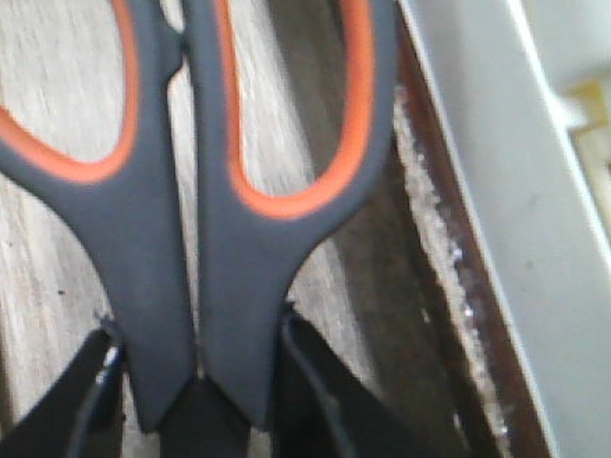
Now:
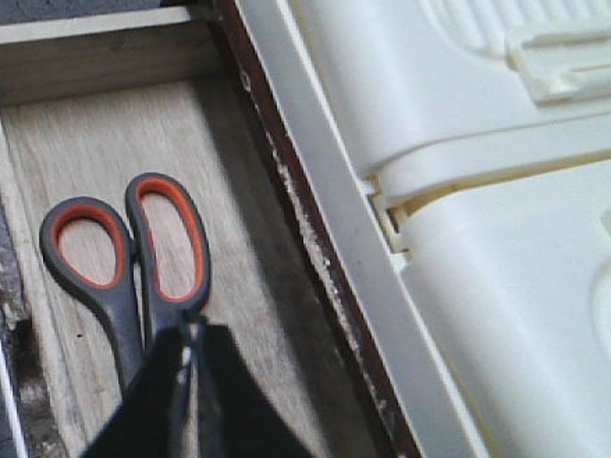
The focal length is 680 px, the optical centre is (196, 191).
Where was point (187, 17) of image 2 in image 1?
out of view
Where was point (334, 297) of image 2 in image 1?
[465, 323]
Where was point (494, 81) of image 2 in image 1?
out of view
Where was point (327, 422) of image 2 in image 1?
hidden
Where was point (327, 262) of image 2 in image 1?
[457, 252]
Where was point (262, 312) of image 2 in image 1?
[321, 285]
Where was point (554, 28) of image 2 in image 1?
out of view
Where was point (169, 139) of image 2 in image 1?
hidden
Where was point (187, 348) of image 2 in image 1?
on the gripper
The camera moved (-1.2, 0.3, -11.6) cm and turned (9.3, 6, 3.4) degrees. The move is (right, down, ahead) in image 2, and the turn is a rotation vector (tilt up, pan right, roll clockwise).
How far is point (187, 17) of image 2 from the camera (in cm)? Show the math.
Match in image 1: out of view, so can't triangulate
Depth ≈ 32.2 cm
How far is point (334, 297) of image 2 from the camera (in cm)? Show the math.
Match in image 1: (465, 323)
Lens distortion: small
Corrected for the turn = (465, 323) rotated by (-9.3, -6, -3.4) degrees = (406, 421)
Disparity in y = 421 − 297 = 124 px
Pixels from centre = 421 − 191 = 230 px
Depth = (focal length × move down − pixels from centre × move ahead) ÷ disparity = (680 × 0.3 − 230 × (-11.6)) ÷ 124 = (204 − (-2668)) ÷ 124 = 2872 ÷ 124 = 23.2 cm
